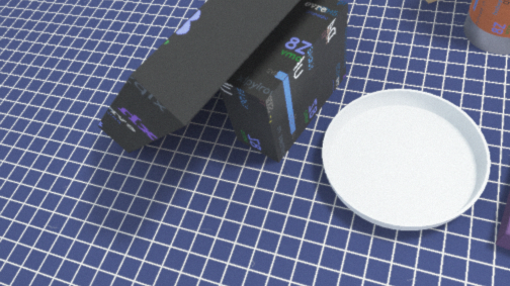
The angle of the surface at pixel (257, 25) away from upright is 47 degrees.
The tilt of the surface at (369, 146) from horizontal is 0 degrees.
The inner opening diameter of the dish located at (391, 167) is 8.7 cm.
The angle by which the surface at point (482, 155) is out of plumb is 11 degrees.
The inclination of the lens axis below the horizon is 56 degrees.
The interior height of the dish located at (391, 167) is 1.2 cm.
